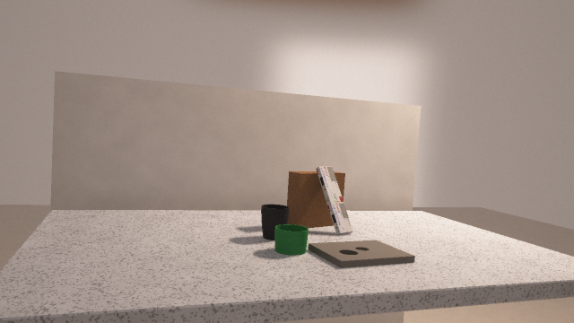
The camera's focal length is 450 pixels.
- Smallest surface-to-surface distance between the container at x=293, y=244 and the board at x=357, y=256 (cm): 0.9 cm
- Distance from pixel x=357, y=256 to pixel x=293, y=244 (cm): 11.1 cm
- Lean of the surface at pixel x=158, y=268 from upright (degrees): 90°
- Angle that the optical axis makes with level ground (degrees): 4°
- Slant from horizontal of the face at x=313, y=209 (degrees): 90°
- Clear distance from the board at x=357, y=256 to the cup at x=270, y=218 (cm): 7.6 cm
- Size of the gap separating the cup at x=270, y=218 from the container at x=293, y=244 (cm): 4.2 cm
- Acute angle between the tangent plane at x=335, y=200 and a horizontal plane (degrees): 59°
